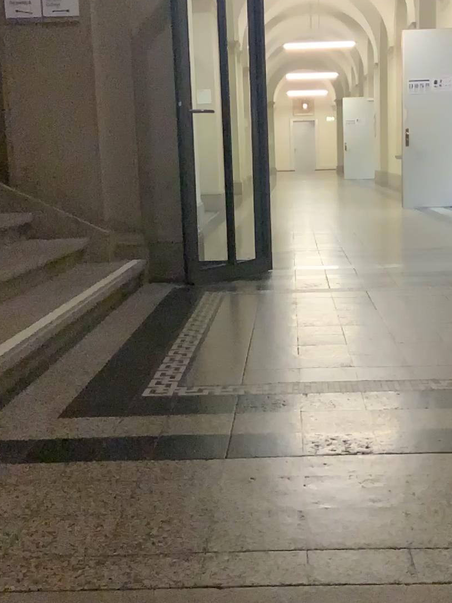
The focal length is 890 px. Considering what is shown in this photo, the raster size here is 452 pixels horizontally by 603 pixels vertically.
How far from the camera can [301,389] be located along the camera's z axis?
295 centimetres

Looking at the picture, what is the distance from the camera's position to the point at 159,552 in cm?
178

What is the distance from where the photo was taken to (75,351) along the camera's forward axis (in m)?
3.57

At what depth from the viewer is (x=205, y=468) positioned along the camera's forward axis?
2251mm

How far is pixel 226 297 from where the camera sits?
15.9 feet

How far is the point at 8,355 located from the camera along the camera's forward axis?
8.58ft

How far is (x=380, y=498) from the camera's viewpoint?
2.00 m

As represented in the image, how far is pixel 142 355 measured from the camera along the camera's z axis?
352cm

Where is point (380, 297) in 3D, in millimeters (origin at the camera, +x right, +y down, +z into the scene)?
(805, -21, 4580)

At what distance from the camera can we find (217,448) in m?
2.40
